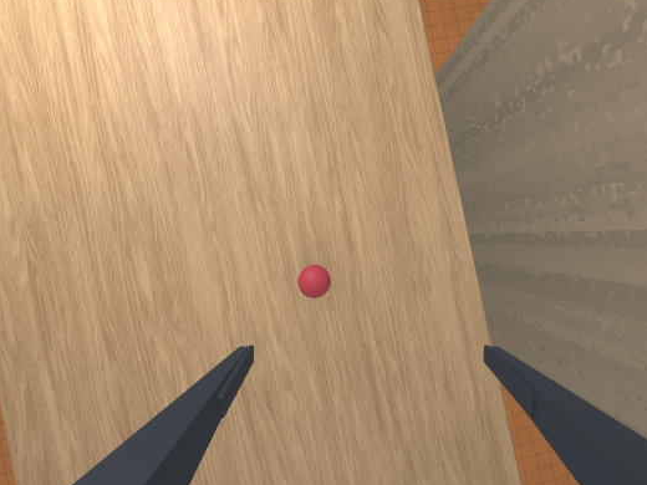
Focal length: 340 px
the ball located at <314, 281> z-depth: 38.9 centimetres.
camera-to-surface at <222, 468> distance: 43.0 centimetres.
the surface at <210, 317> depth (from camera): 42.7 centimetres.
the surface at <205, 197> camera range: 42.4 centimetres.
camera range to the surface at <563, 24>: 54.5 centimetres.
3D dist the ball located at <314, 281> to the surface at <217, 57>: 30.3 centimetres.
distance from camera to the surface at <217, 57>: 42.1 centimetres.
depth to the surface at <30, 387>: 42.3 centimetres.
